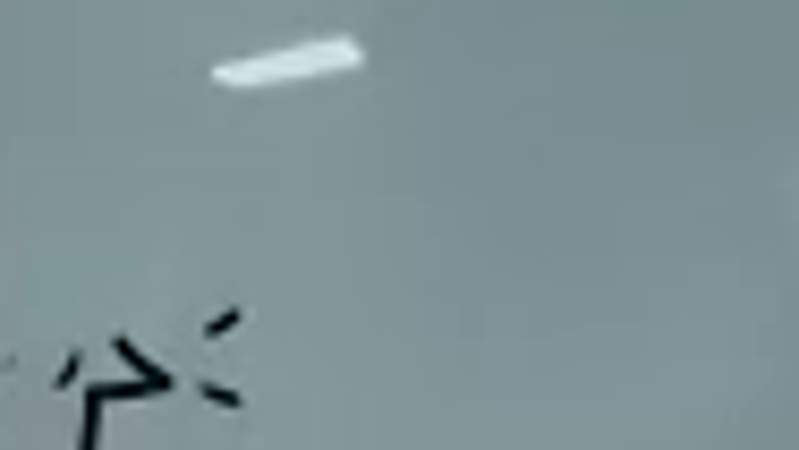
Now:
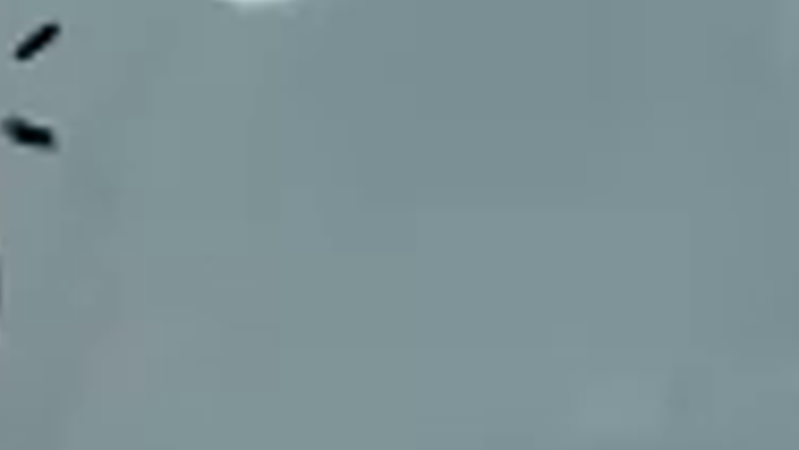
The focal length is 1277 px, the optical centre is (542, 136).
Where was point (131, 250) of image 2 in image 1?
out of view
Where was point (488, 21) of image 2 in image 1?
[572, 330]
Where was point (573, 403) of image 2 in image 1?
out of view
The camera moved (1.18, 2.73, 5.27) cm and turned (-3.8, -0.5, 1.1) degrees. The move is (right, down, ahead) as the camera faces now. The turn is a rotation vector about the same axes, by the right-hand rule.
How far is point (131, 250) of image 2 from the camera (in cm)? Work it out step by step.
In image 1: out of view, so can't triangulate
Depth by eye ≈ 13.4 cm
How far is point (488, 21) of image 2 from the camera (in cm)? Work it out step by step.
In image 1: (572, 330)
Lens distortion: small
Corrected for the turn = (572, 330) rotated by (3.8, 0.5, -1.1) degrees = (586, 243)
Disparity in y = 243 - 21 = 222 px
Pixels from centre = 243 - 136 = 107 px
Depth = (focal length * move down - pixels from centre * move ahead) / disparity = (1277 * 2.73 - 107 * 5.27) / 222 = (3486.21 - 563.89) / 222 = 2922.32 / 222 = 13.2 cm
